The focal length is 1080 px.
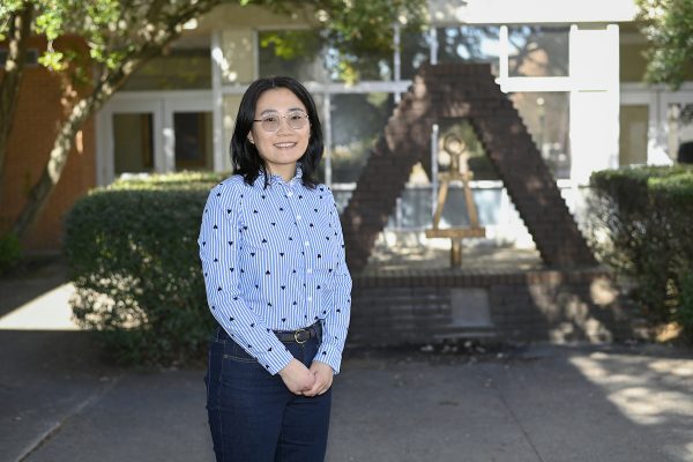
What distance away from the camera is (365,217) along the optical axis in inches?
358

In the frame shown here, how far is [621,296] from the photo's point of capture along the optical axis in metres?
8.86

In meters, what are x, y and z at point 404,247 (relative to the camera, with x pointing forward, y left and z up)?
(15.87, -0.86, -0.25)

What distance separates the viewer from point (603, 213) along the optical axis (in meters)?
10.1

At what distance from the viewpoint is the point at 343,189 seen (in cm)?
1576

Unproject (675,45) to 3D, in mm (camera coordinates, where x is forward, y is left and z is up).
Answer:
(11211, -3424, 1932)

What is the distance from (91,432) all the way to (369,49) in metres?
9.89

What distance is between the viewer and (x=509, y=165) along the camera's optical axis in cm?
919

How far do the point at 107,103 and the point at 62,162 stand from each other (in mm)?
3595

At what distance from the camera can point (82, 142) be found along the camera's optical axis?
1619 centimetres

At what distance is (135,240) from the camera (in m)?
7.64

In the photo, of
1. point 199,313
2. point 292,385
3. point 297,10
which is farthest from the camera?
point 297,10

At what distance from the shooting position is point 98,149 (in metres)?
16.6

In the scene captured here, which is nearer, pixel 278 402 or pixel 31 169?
pixel 278 402

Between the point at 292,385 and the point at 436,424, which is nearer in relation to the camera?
the point at 292,385

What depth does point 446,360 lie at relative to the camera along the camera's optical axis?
8.15 m

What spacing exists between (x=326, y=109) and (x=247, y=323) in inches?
488

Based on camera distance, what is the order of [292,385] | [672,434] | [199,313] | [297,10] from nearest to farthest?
[292,385], [672,434], [199,313], [297,10]

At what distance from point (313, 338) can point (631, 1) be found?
1268 centimetres

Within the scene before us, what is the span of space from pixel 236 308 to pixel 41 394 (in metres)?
4.32

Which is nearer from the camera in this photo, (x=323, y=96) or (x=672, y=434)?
(x=672, y=434)

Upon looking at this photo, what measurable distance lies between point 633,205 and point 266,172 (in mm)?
6372

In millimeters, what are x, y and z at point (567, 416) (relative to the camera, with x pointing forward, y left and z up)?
(6473, -1331, -1115)
